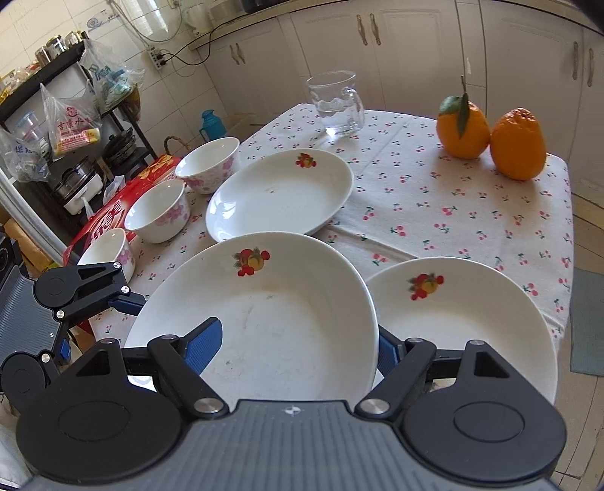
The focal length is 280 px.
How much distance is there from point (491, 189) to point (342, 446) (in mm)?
348

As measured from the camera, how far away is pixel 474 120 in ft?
0.861

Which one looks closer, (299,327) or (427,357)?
(427,357)

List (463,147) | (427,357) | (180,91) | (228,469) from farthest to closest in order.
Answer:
(180,91) → (463,147) → (427,357) → (228,469)

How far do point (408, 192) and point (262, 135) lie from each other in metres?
0.330

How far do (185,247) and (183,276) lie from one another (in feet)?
0.639

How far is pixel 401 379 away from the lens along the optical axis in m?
0.069

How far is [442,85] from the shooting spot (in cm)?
82.0

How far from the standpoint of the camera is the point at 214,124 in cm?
157.6

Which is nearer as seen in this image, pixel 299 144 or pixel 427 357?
pixel 427 357

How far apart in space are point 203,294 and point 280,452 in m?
0.158

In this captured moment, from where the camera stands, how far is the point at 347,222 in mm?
307

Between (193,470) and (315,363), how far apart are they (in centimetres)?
11.0

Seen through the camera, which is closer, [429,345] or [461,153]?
[429,345]

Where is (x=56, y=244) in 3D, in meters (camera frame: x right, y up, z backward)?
(-0.855, 0.054, -0.750)

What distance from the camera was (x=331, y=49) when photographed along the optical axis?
0.992m

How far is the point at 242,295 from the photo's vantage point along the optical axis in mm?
184

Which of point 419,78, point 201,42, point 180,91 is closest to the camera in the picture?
point 419,78

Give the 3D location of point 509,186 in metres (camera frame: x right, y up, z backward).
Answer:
(0.272, 0.092, -0.266)

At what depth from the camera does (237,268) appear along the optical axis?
18.7 cm

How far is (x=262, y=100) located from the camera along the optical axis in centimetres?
155.1

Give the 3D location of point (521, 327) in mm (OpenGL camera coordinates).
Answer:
(173, -51, -155)

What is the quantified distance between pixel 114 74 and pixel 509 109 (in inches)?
63.95
